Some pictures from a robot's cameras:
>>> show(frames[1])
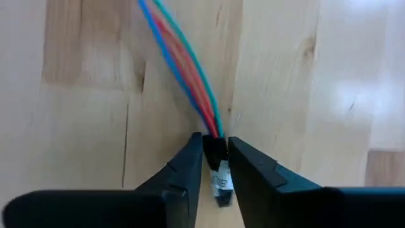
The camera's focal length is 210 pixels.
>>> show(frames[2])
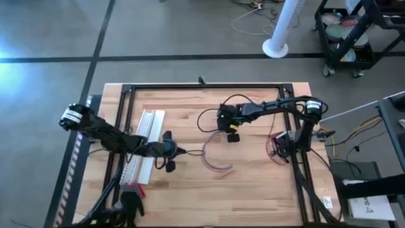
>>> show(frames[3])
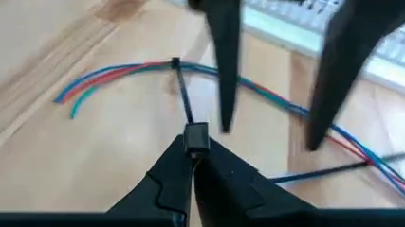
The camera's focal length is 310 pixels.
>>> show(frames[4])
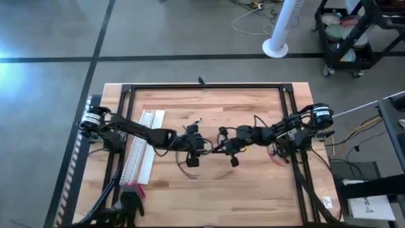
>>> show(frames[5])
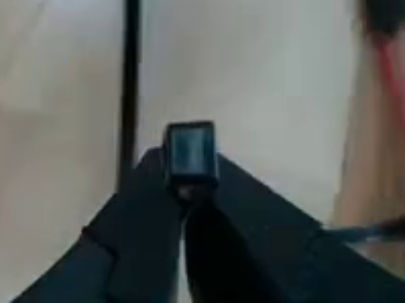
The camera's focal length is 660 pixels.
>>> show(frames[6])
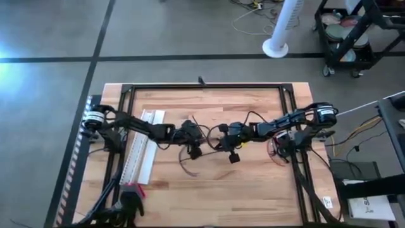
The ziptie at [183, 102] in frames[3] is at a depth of ten inches.
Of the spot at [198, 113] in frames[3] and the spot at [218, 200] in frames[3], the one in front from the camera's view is the spot at [218, 200] in frames[3].
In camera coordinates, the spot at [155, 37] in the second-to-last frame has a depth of eight inches.
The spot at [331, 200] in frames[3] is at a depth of nine inches.
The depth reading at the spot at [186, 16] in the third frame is fifteen inches.
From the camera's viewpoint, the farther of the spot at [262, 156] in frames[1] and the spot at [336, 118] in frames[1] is the spot at [336, 118] in frames[1].
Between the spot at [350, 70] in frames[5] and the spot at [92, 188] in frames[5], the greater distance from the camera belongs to the spot at [350, 70] in frames[5].
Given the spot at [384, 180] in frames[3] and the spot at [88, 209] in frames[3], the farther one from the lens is the spot at [384, 180] in frames[3].
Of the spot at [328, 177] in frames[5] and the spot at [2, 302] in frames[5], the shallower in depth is the spot at [2, 302] in frames[5].
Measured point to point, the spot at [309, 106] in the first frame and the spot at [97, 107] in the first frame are four inches apart.
